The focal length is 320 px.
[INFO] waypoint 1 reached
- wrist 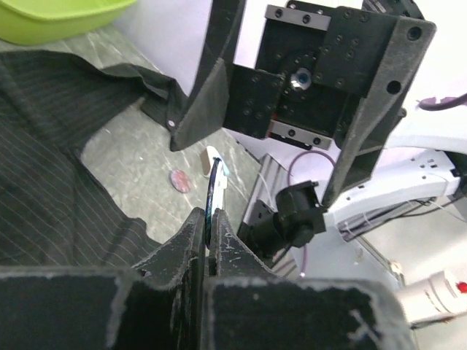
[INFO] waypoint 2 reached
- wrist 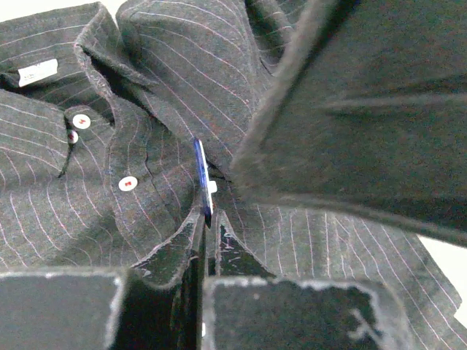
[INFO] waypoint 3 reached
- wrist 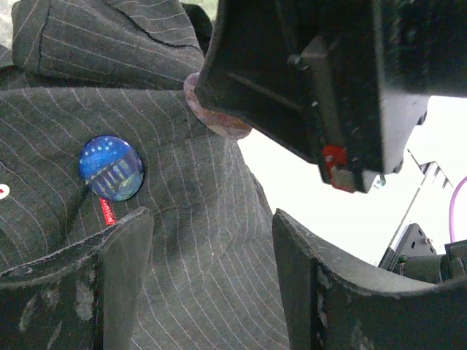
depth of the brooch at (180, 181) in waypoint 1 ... 54.4 cm
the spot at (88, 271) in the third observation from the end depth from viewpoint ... 3.4 cm
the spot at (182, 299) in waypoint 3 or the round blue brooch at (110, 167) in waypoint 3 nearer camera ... The round blue brooch at (110, 167) in waypoint 3
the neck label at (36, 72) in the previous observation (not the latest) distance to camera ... 24.1 cm
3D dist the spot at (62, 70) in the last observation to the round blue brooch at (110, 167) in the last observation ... 7.5 cm
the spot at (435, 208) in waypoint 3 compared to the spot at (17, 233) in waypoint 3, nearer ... The spot at (17, 233) in waypoint 3
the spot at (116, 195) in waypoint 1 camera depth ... 44.2 cm
